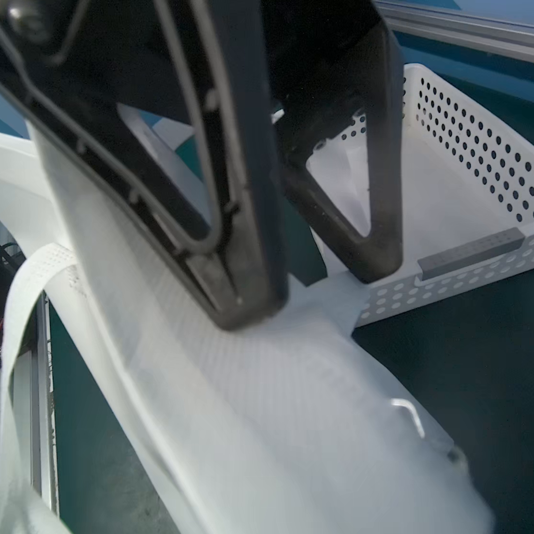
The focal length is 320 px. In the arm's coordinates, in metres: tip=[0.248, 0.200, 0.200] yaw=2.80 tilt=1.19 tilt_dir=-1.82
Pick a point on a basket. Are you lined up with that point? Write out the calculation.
Basket: pixel (513, 210)
Spot straight below the gripper: (330, 529)
Error right in the picture ≈ 0.215 m
Error up in the picture ≈ 0.245 m
Picture right, in the arm's axes = (cos(yaw), sin(yaw)) = (cos(2.80), sin(2.80)) = (-0.942, 0.335)
Picture up, in the arm's axes = (-sin(yaw), cos(yaw)) = (-0.335, -0.942)
Move = error right · picture right + error up · picture up = 0.215 · (-0.942, 0.335) + 0.245 · (-0.335, -0.942) = (-0.285, -0.159) m
Goal = tip + move = (0.248, 0.200) + (-0.285, -0.159) = (-0.037, 0.041) m
Distance to move = √((-0.285)² + (-0.159)²) = 0.326 m
Lined up (within 0.02 m)? 0.326 ≥ 0.02, so no
